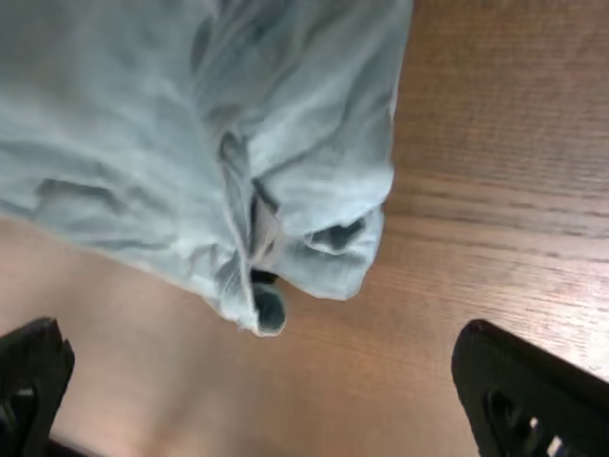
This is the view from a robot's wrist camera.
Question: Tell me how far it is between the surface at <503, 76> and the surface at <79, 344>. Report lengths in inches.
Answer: approx 13.1 inches

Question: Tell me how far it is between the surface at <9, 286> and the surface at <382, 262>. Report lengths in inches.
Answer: approx 11.8 inches

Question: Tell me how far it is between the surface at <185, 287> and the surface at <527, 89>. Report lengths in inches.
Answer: approx 7.3 inches

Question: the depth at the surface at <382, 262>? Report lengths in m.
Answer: I'd say 0.194 metres.

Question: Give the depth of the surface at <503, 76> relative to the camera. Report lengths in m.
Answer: Looks like 0.148 metres.

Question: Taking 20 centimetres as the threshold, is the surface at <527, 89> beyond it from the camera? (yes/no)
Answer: No

